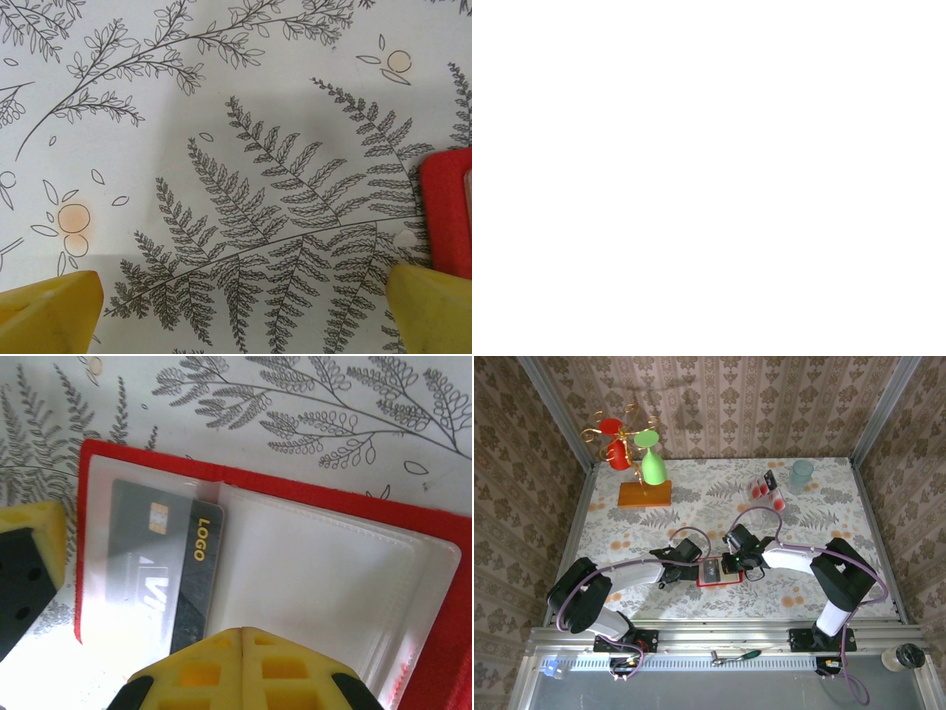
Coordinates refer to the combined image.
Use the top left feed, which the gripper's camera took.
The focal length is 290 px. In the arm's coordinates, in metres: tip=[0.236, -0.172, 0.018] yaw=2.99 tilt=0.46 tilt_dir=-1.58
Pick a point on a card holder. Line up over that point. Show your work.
Card holder: at (446, 207)
Where the gripper would land: (245, 276)
Offset right in the picture: about 0.063 m
Offset up in the picture: about 0.024 m
Picture right, in the arm's axes = (cos(yaw), sin(yaw)) = (cos(2.99), sin(2.99)) = (-0.989, 0.151)
Picture up, in the arm's axes = (-sin(yaw), cos(yaw)) = (-0.151, -0.989)
Move = offset right * picture right + offset up * picture up = 0.063 * (-0.989, 0.151) + 0.024 * (-0.151, -0.989) = (-0.066, -0.014) m
New position = tip + move = (0.236, -0.172) + (-0.066, -0.014) = (0.170, -0.186) m
Distance to move = sqrt((-0.066)^2 + (-0.014)^2) = 0.067 m
Lined up before the move (within 0.02 m)? 0.067 >= 0.02, so no
